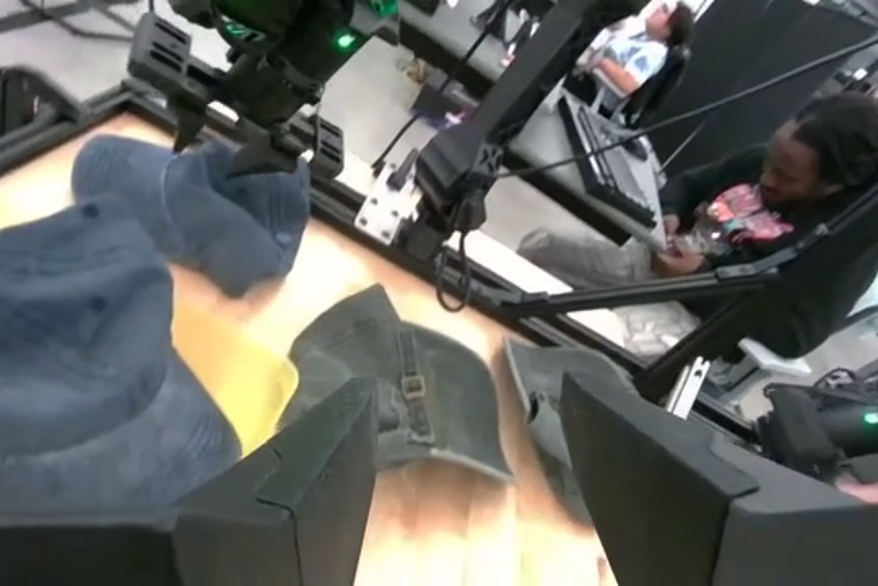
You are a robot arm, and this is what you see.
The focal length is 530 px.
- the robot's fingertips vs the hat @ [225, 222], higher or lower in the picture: lower
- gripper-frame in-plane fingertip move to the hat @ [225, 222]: left by 180 millimetres; down by 40 millimetres
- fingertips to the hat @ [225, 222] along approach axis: 363 millimetres
